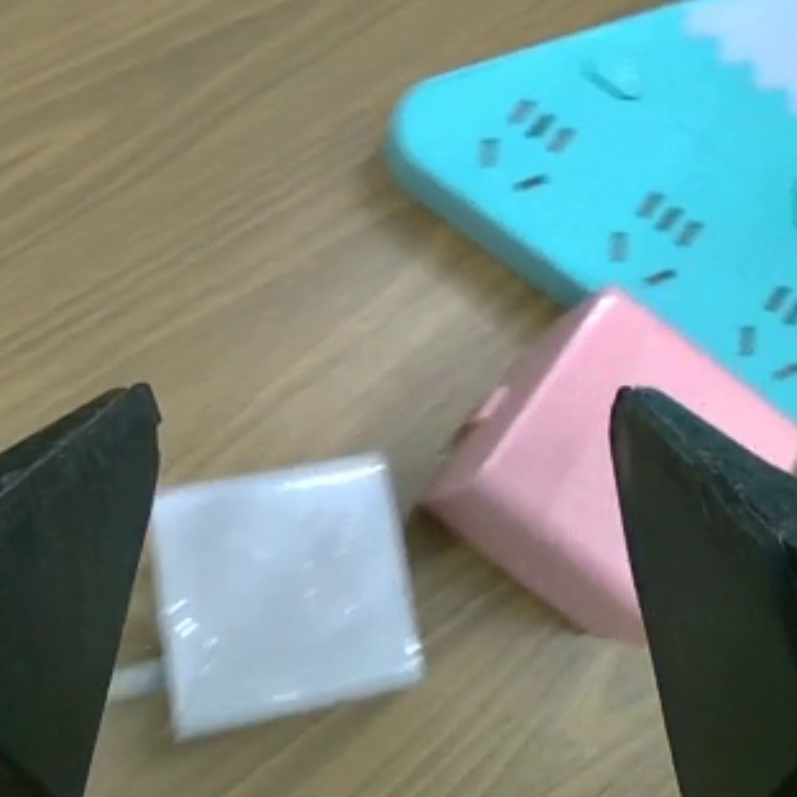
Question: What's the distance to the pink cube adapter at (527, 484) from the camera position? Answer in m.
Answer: 0.211m.

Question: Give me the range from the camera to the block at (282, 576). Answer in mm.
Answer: 226mm.

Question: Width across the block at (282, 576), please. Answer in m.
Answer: 0.056m.

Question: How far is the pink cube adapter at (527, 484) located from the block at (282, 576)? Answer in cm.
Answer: 6.1cm.

